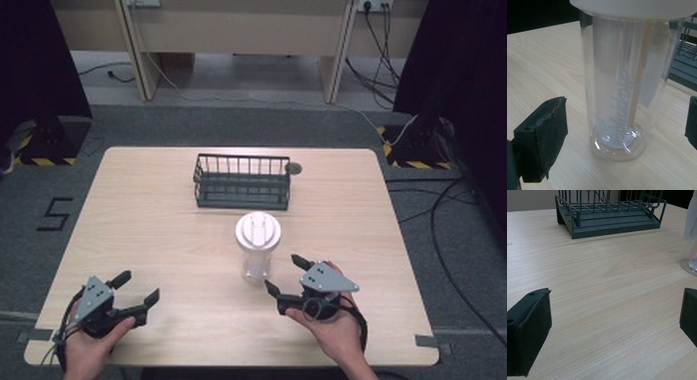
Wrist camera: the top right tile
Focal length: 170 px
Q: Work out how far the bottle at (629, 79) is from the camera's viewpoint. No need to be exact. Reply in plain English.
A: That's 124 millimeters.
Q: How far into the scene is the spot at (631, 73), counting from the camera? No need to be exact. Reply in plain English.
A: About 122 millimeters.
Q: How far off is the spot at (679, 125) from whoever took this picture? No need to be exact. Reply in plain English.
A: Roughly 228 millimeters.
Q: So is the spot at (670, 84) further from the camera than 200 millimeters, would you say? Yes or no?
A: Yes.
